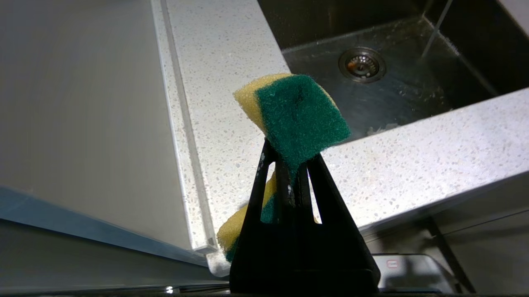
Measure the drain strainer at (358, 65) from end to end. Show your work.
True size ≈ 11.2 cm
Edge pixels: (339, 65), (384, 65)
Size in the image = 384 − 339 = 45 px
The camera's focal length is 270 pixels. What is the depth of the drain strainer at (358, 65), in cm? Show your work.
Depth = focal length × true size ÷ size in the image = 270 × 11.2 ÷ 45 = 67.2 cm
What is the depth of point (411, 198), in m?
0.294
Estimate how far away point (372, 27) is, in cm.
70.3
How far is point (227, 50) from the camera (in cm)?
39.7
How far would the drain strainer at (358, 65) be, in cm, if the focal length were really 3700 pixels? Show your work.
Depth = focal length × true size ÷ size in the image = 3700 × 11.2 ÷ 45 = 920.9 cm
